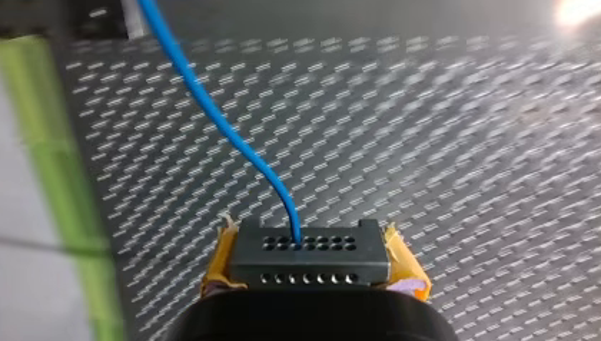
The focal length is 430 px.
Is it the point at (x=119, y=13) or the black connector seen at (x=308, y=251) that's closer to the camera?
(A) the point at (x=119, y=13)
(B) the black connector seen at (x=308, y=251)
B
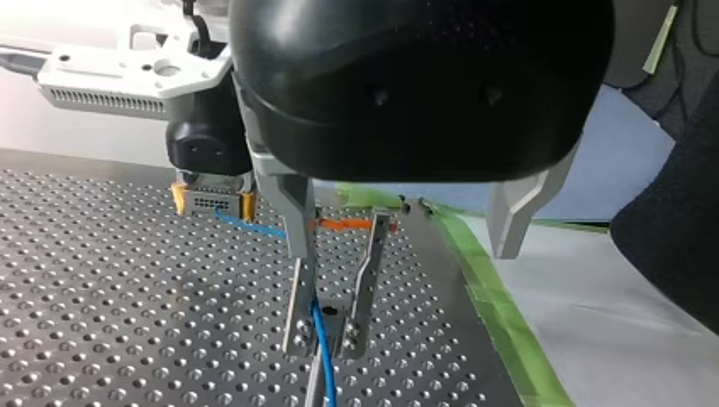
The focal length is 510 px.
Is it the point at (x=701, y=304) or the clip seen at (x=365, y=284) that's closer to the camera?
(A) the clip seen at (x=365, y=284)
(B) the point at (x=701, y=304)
A
